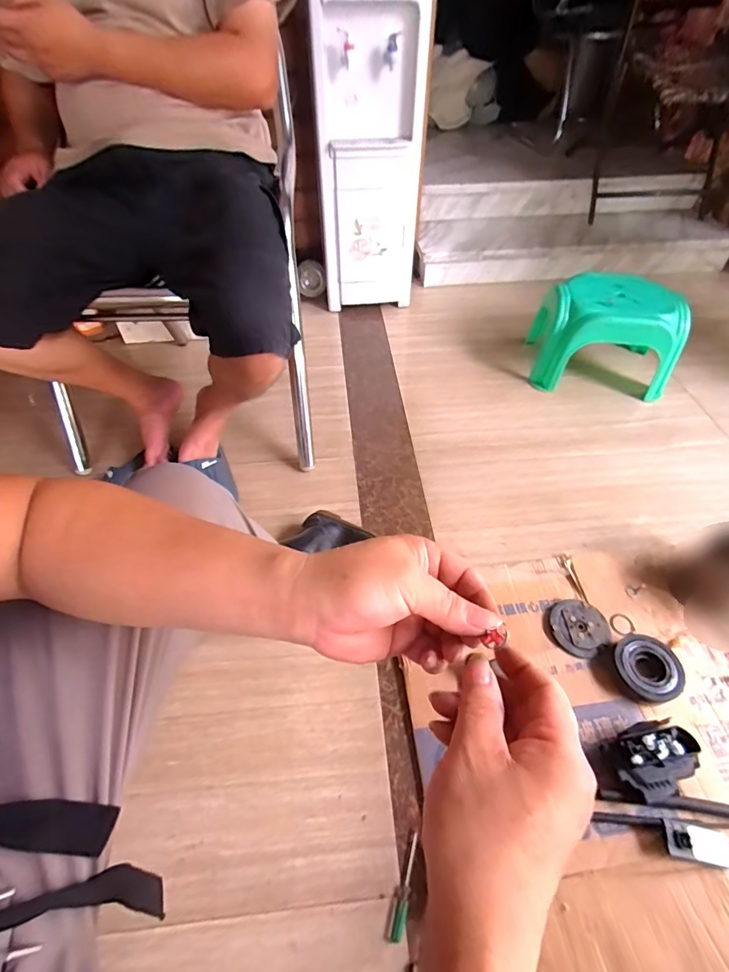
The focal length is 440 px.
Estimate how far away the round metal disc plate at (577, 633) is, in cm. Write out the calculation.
Endpoints: (544, 629), (610, 629)
Real size: about 11.8 cm
Size in pixels = 610 - 544 = 66 px
Depth = focal length * real size / size in pixels = 440 * 11.8 / 66 = 78.7 cm
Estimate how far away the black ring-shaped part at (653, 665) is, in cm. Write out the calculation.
Endpoints: (614, 669), (683, 669)
Real size: about 11.3 cm
Size in pixels = 683 - 614 = 69 px
Depth = focal length * real size / size in pixels = 440 * 11.3 / 69 = 72.1 cm
